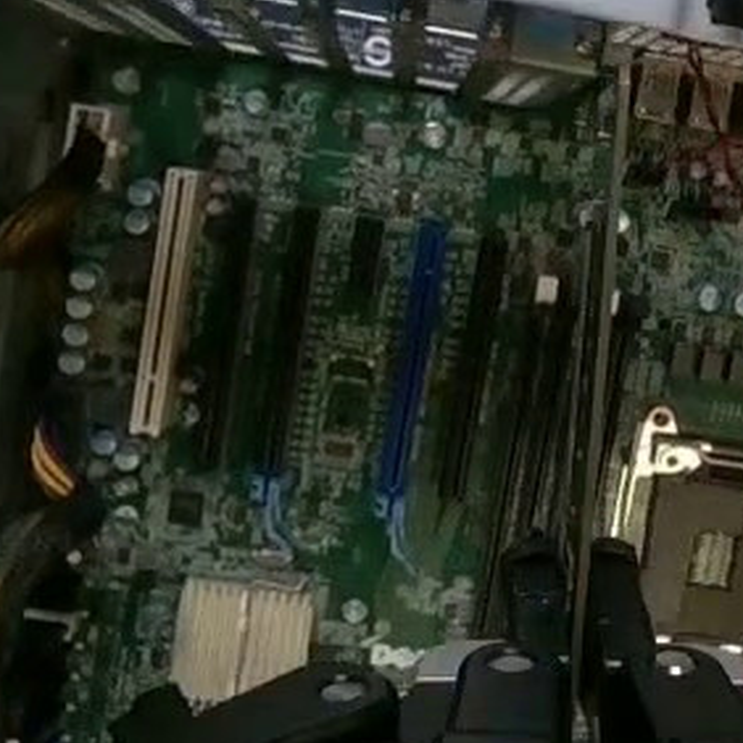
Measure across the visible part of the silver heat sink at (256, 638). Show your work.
Actual span: about 4.6 cm
Edges: (175, 638), (314, 638)
Span in pixels = 314 - 175 = 139 px
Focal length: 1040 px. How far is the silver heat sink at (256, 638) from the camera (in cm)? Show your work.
Distance = focal length * actual span / span in pixels = 1040 * 4.6 / 139 = 34.4 cm
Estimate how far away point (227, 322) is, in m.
0.339
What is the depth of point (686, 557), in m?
0.364
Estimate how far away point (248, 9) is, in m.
0.240
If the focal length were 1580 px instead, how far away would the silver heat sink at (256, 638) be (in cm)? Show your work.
Distance = focal length * actual span / span in pixels = 1580 * 4.6 / 139 = 52.3 cm
